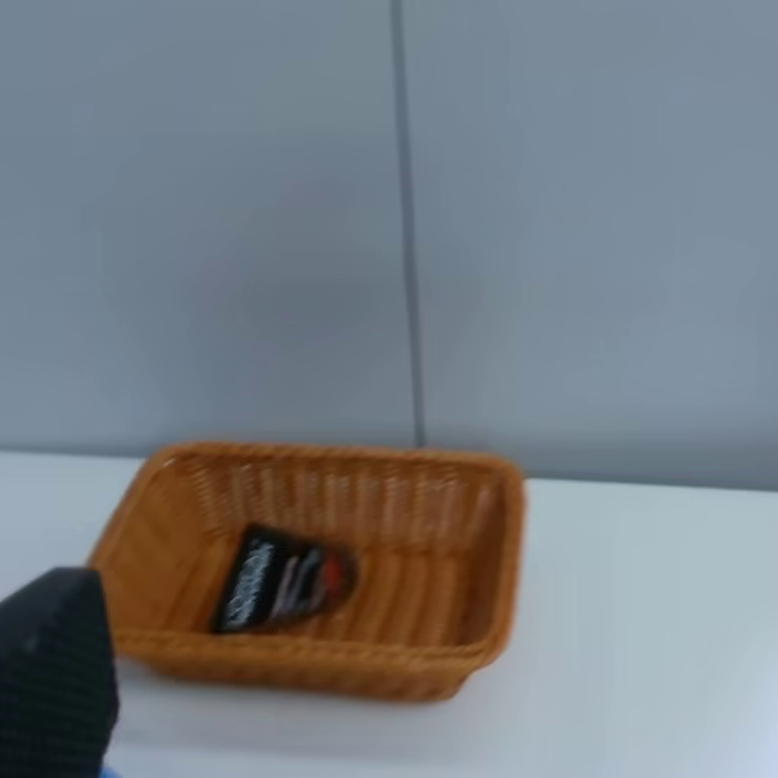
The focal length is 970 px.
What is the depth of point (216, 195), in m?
0.73
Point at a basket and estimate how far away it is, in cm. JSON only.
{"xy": [430, 519], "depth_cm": 76.8}
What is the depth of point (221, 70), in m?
0.67
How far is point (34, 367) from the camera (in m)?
0.85
